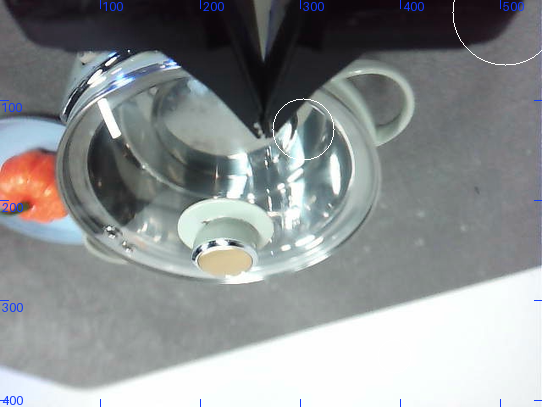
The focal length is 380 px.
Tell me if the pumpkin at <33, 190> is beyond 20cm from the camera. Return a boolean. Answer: True
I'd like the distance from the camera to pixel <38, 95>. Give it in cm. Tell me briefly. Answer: Close to 37.4cm.
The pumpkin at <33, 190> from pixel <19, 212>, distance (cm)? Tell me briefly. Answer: It's about 3.2cm.
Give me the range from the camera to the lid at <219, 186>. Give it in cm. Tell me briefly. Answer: About 41.0cm.
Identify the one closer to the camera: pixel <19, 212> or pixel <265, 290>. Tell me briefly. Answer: Pixel <19, 212> is closest.
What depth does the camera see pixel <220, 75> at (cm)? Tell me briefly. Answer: It's about 8.8cm away.
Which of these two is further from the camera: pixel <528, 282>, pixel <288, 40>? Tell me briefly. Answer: The more distant is pixel <528, 282>.
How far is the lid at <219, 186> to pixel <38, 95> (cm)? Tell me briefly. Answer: Somewhere around 19.5cm.
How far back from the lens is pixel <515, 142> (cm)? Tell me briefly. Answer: Roughly 45.5cm from the viewpoint.
